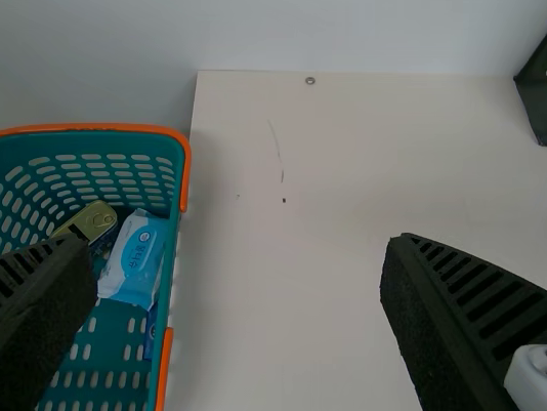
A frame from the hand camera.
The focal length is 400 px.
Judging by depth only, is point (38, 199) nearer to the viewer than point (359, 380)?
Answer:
No.
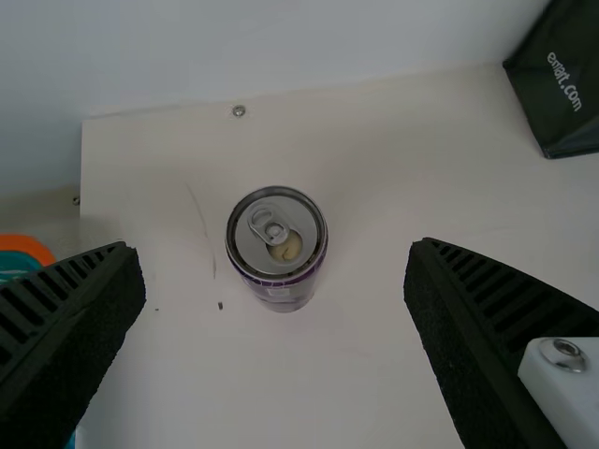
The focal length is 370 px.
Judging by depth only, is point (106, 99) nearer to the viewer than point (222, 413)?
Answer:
No.
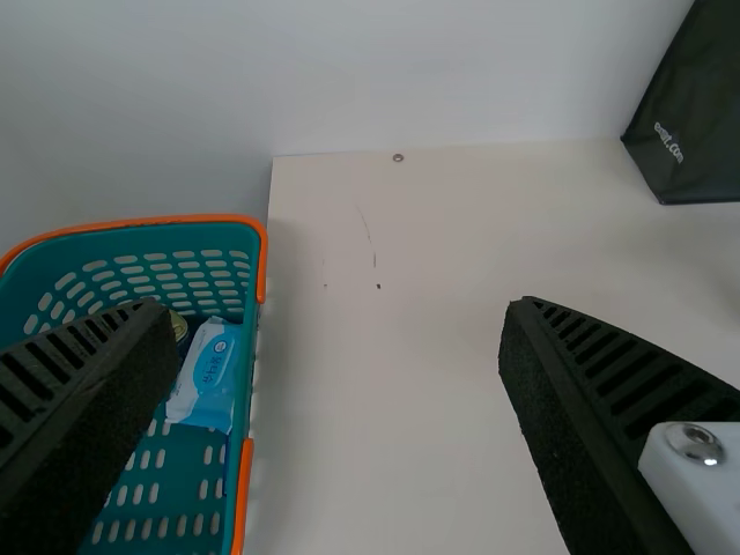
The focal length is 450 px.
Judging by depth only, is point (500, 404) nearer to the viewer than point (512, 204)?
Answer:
Yes.
